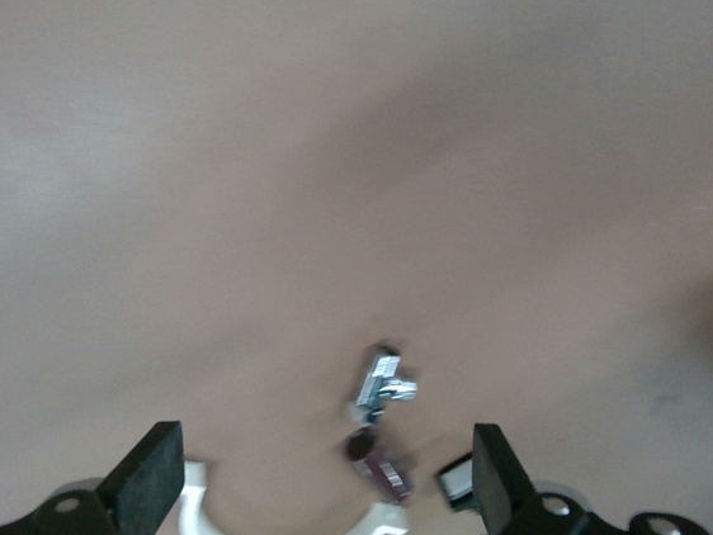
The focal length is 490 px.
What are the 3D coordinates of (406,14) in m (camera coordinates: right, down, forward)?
(0.029, -0.144, 0.277)

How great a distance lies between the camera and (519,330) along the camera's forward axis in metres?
0.375

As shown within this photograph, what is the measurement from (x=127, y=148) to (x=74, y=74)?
4.5 cm

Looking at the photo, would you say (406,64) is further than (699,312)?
No

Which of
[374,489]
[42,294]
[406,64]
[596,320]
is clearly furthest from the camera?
[374,489]

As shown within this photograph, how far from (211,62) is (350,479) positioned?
0.330 metres

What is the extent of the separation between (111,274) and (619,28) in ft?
1.152

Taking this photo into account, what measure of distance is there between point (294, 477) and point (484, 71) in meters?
0.332

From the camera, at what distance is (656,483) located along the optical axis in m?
0.472

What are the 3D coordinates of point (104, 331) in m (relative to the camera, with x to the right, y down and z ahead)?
(-0.166, 0.042, 0.324)

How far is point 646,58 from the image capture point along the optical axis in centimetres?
30.8

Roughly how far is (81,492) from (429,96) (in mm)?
264

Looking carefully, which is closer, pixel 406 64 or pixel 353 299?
pixel 406 64

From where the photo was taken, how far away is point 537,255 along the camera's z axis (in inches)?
13.85

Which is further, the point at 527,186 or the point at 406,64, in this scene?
the point at 527,186

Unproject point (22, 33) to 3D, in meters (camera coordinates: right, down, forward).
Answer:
(-0.173, -0.121, 0.253)

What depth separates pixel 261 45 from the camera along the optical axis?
272mm

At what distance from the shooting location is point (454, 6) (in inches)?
10.98

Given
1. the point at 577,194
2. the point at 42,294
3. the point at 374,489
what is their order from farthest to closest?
1. the point at 374,489
2. the point at 577,194
3. the point at 42,294

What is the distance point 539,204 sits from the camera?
0.336 meters

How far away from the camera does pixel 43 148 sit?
0.904ft

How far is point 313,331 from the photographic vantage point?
0.348 meters

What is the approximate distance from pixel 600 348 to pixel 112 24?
1.324 ft
